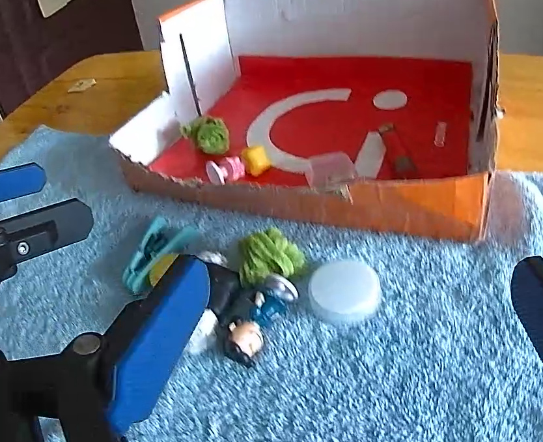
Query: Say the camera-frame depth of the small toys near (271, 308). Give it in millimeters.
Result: ~208 millimeters
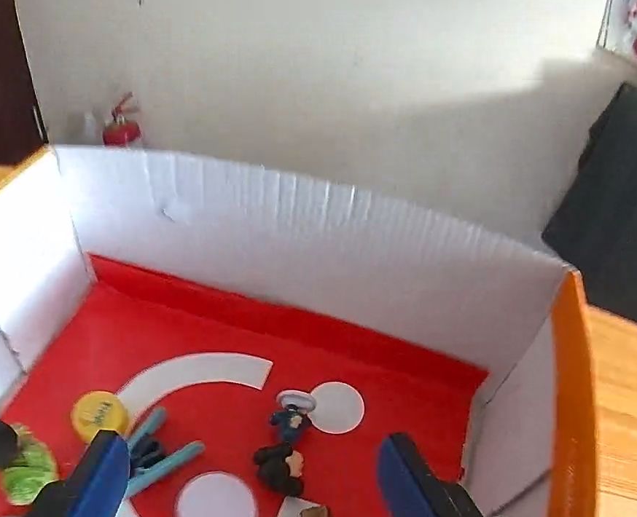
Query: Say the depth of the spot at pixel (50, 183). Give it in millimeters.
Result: ~222 millimeters
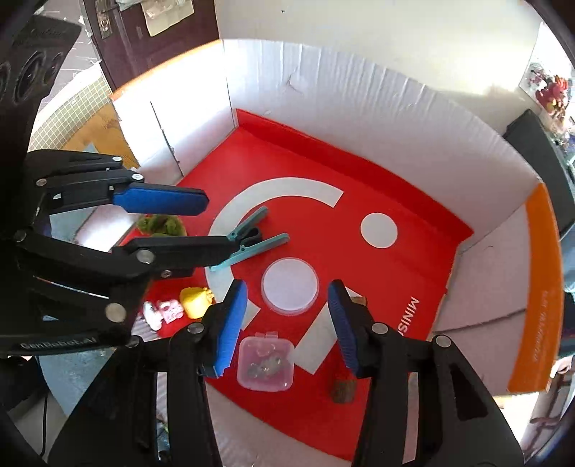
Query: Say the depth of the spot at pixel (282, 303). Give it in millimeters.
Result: ~134 millimeters
